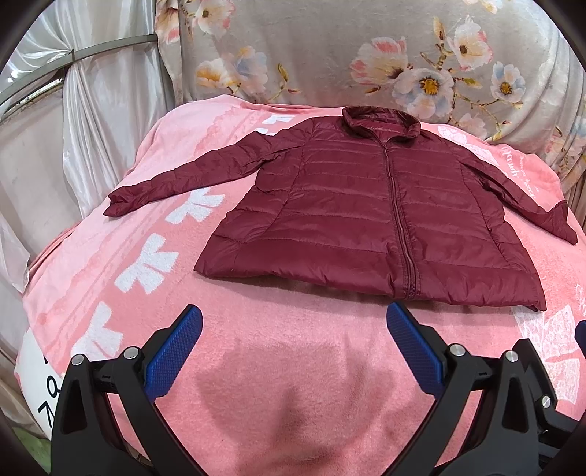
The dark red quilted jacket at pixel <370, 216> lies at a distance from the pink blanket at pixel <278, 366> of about 22 cm.
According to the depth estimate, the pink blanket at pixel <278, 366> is 19 cm from the camera.
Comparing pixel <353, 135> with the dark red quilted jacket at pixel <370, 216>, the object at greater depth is pixel <353, 135>.
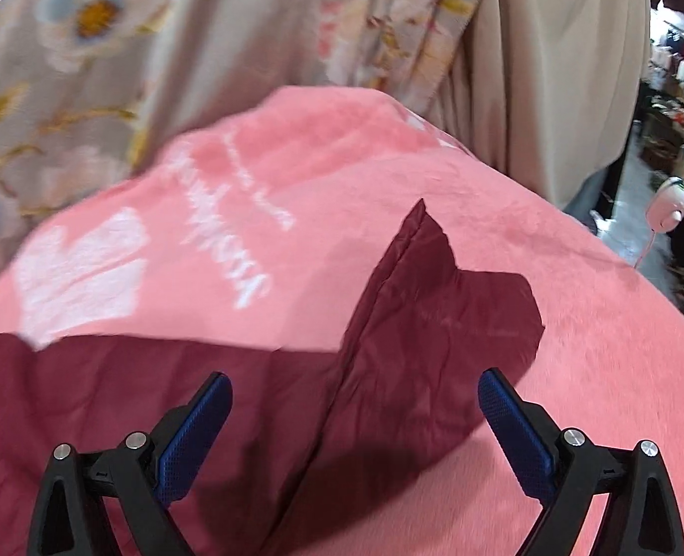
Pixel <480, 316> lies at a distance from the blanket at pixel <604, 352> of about 12 cm.
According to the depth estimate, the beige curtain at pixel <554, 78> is 36 cm from the camera.
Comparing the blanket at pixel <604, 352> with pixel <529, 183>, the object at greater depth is pixel <529, 183>.
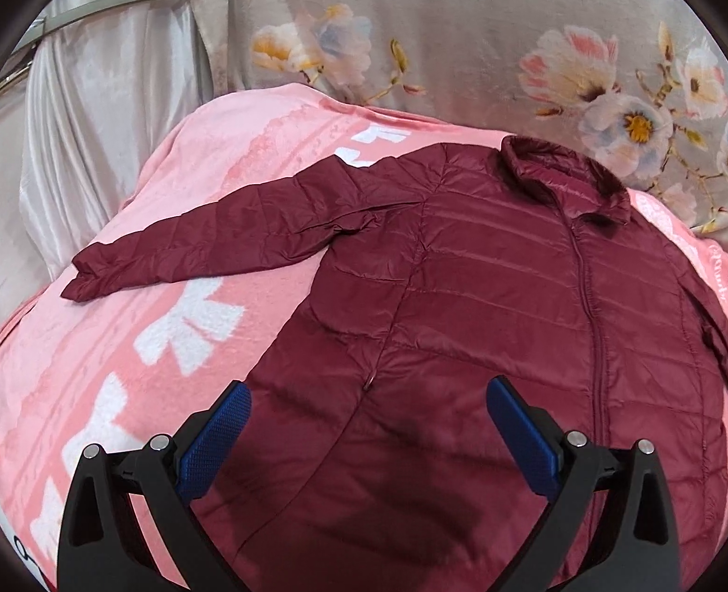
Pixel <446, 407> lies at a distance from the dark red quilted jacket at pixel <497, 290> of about 11 cm.
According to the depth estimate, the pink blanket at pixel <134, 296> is 25 cm from the camera.
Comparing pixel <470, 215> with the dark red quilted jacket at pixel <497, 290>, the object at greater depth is pixel <470, 215>.
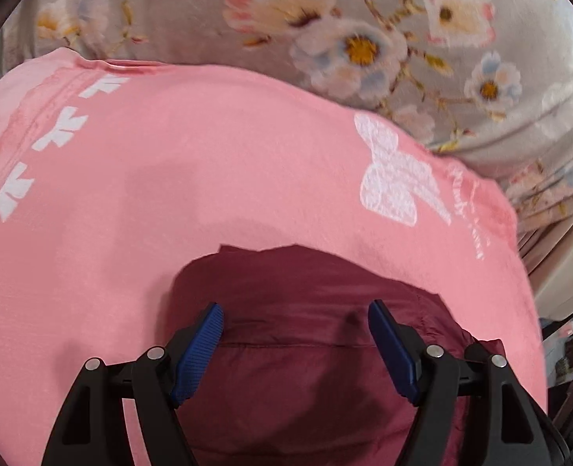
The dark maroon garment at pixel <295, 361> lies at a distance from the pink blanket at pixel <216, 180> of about 23 cm.
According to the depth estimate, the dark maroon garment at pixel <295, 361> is 11 cm from the camera.
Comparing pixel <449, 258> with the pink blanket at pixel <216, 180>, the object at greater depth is pixel <449, 258>.
